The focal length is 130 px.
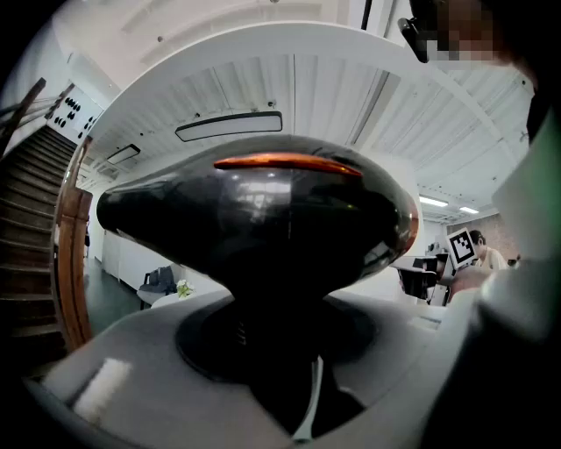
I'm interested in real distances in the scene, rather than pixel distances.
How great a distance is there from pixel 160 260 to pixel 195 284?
69.2 centimetres

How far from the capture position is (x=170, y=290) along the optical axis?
1.220 m

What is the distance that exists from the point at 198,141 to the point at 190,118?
0.422m

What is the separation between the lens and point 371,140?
1327 mm

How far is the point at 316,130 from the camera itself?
1.427m

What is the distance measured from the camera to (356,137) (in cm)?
141.3

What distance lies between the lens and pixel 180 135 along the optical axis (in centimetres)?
106.1

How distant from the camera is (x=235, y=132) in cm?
111.8

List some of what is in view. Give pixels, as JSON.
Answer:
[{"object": "hair dryer", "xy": [255, 219]}]

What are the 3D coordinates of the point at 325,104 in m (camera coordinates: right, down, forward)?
(0.476, -1.236, 1.065)

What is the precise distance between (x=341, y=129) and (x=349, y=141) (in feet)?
0.855

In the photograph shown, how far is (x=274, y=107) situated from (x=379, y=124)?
119.0 centimetres

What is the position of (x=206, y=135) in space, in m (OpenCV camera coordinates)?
(-0.763, -0.911, 1.122)

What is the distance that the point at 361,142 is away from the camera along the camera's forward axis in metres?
1.429

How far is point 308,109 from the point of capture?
3.761ft
